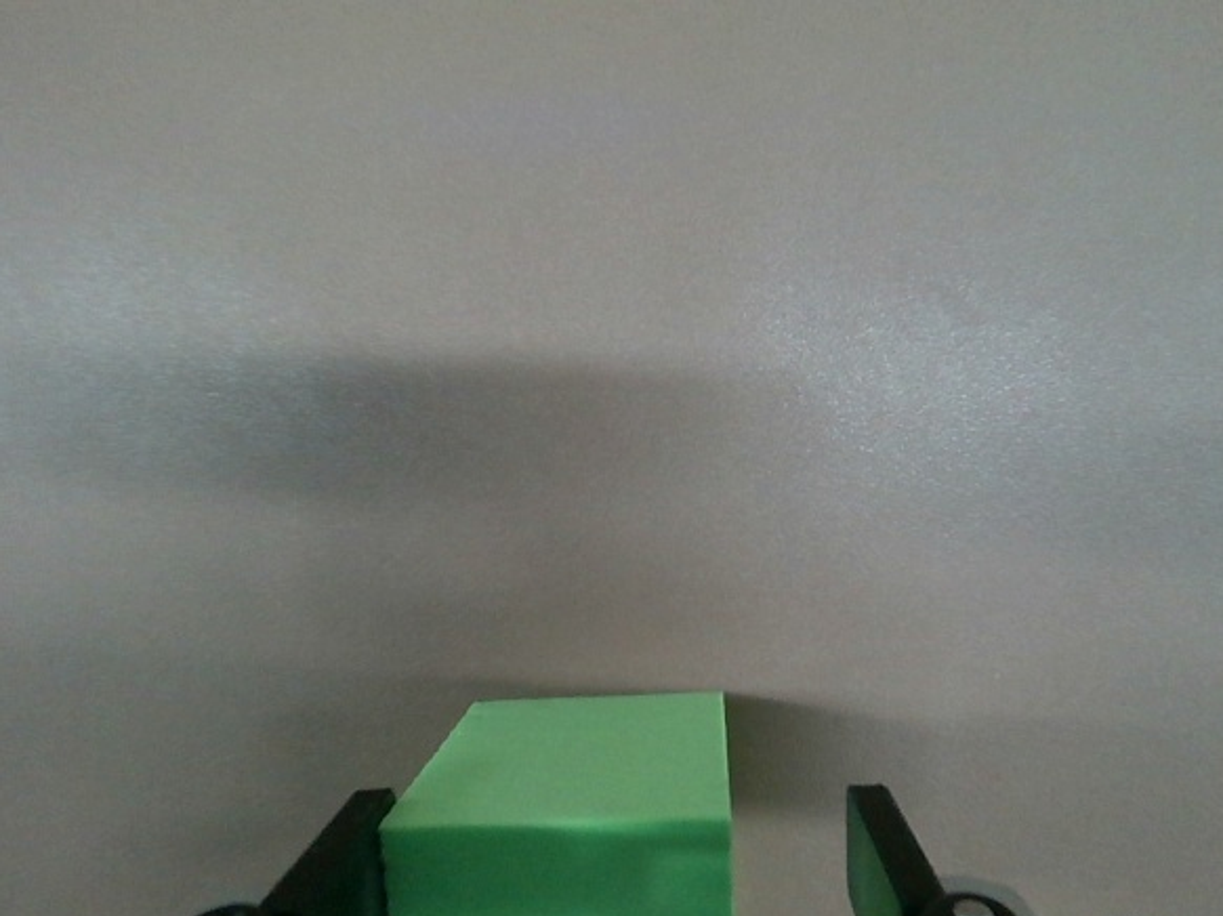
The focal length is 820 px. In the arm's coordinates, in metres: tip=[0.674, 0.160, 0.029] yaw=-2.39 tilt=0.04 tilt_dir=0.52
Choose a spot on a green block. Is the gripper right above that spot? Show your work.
Green block: pixel (568, 843)
Spot straight below the gripper: (623, 803)
Gap right in the image ≈ -0.006 m
Gap up in the image ≈ 0.008 m (measured parallel to the ground, though from here the point appears below the landing spot)
Image right, in the arm's axes = (cos(yaw), sin(yaw)) = (cos(-2.39), sin(-2.39)) = (-0.731, -0.683)
Image up, in the arm's axes = (-sin(yaw), cos(yaw)) = (0.683, -0.731)
Move = gap right × image right + gap up × image up = -0.006 × (-0.731, -0.683) + 0.008 × (0.683, -0.731) = (0.010, -0.002) m
New position = tip + move = (0.674, 0.160) + (0.010, -0.002) = (0.684, 0.158) m
Distance to move = √(0.010² + (-0.002)²) = 0.010 m
Lined up (within 0.02 m)? 0.010 < 0.02, so yes
